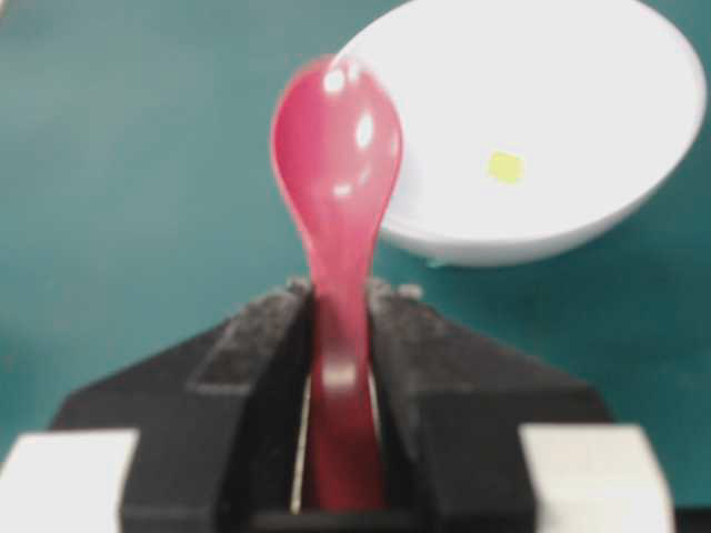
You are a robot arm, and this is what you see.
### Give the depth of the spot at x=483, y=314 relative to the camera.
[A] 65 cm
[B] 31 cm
B

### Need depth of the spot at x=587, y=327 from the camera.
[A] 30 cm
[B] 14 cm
A

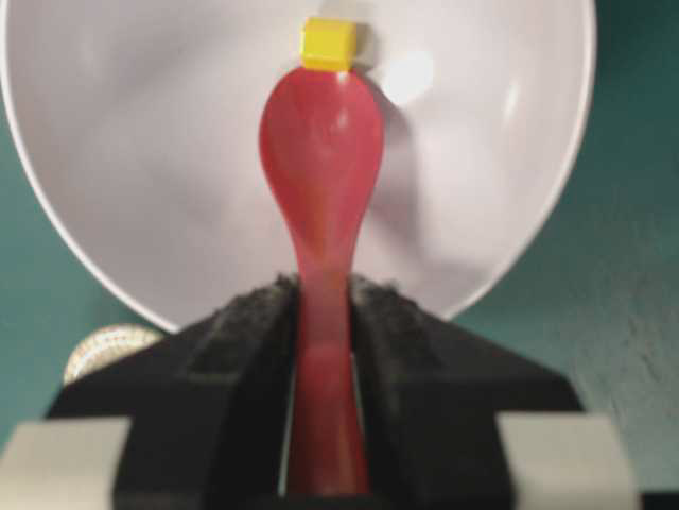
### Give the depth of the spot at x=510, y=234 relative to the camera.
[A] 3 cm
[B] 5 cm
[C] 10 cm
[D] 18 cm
D

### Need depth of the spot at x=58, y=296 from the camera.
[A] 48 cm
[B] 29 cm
B

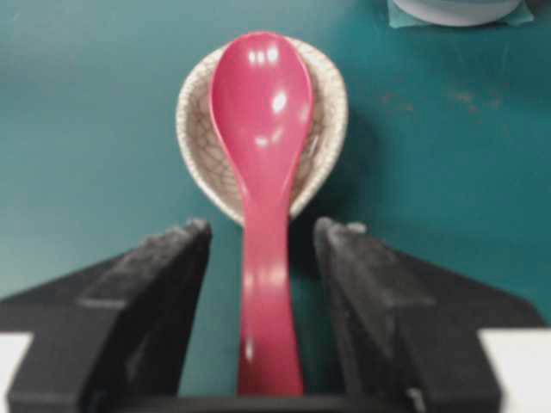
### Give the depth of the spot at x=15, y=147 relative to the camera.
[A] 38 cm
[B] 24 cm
B

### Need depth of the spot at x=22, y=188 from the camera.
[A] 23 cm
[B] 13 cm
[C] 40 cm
A

